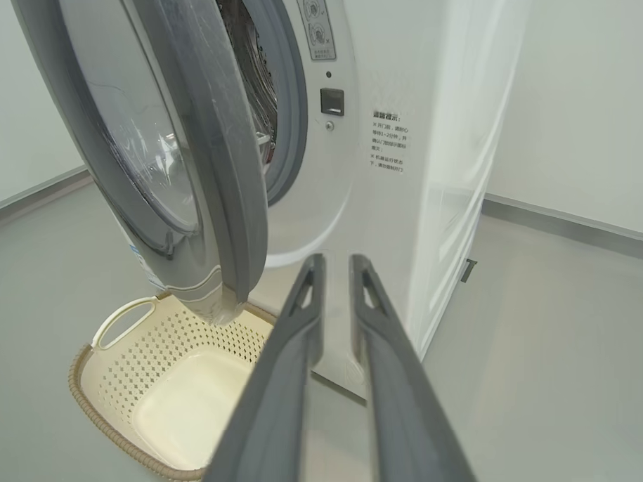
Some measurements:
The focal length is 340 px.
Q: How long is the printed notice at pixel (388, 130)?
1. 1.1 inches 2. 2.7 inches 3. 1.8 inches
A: 3. 1.8 inches
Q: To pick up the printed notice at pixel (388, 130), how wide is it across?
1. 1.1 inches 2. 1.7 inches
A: 1. 1.1 inches
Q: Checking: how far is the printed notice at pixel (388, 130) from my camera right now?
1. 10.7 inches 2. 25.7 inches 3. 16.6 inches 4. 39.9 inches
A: 1. 10.7 inches
